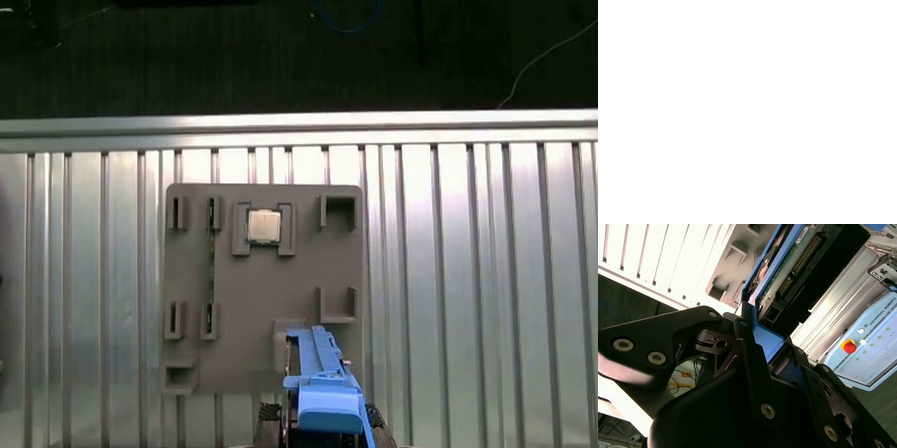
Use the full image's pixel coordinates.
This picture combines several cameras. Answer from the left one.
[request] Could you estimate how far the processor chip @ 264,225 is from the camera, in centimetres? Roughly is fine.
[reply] 45 centimetres
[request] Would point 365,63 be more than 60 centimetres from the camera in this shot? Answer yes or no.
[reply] yes
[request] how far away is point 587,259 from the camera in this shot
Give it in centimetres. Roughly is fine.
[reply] 48 centimetres
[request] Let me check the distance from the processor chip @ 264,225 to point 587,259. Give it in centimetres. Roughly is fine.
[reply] 35 centimetres
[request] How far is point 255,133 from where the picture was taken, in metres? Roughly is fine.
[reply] 0.48 metres
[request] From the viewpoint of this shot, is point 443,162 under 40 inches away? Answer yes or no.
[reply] yes
